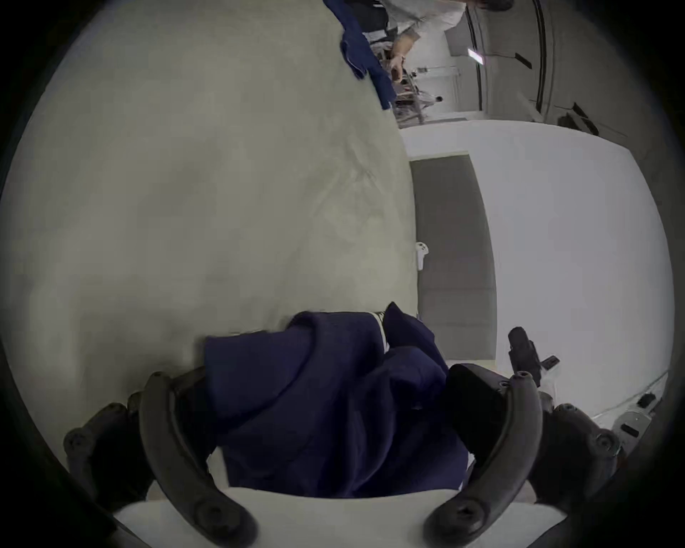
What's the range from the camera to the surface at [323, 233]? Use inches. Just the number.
7.2
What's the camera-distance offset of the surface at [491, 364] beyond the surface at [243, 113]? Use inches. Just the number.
22.9
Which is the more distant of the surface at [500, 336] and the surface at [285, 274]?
surface at [500, 336]
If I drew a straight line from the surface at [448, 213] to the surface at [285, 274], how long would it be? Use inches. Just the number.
38.8
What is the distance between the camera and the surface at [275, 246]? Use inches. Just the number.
5.0
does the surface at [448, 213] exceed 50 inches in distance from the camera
no
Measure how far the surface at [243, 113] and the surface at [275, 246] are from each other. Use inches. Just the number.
3.6
